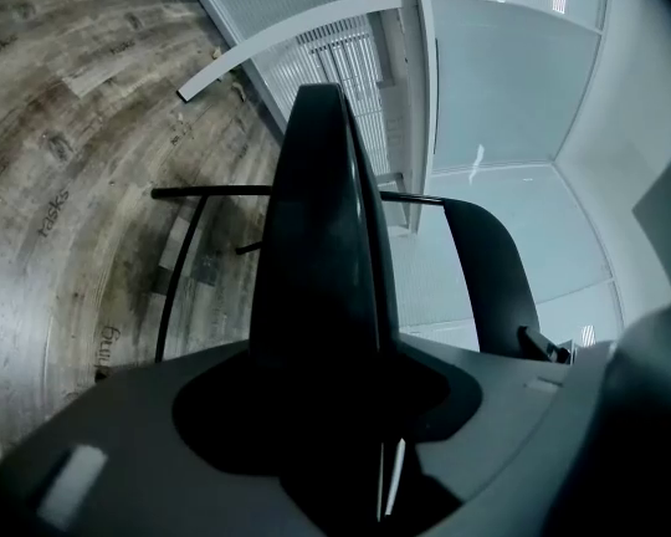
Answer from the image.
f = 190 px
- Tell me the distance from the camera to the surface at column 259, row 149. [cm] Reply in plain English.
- It's 77 centimetres away.
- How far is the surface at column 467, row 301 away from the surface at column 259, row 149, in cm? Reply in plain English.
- It comes to 143 centimetres.
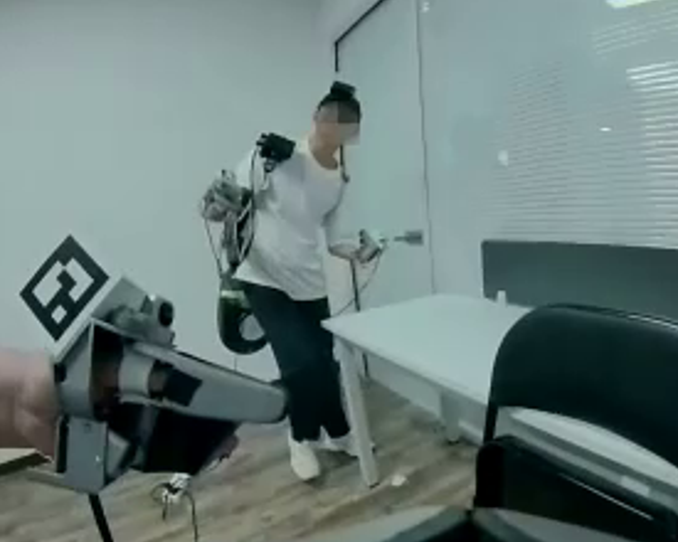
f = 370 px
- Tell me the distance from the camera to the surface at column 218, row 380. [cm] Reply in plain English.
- It's 22 centimetres away.
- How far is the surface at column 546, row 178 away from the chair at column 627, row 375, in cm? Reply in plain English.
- It comes to 90 centimetres.
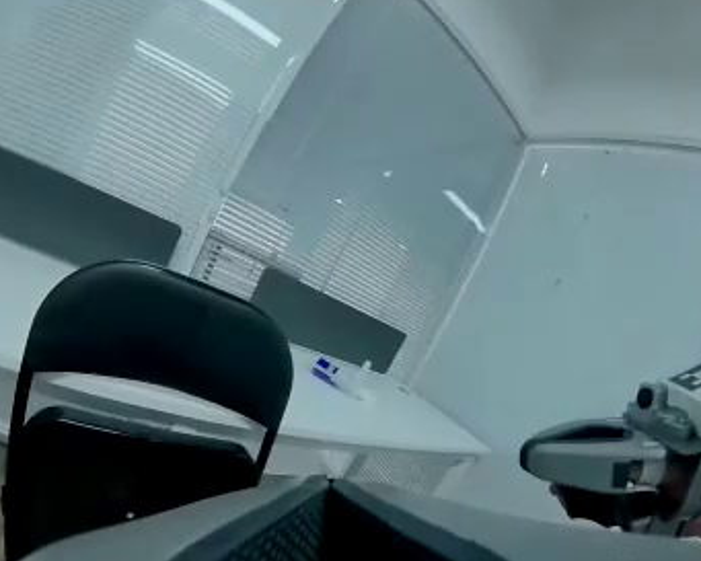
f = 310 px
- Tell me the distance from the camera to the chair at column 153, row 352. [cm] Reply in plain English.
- It's 41 centimetres away.
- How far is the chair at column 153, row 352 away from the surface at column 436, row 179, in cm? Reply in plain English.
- It comes to 136 centimetres.
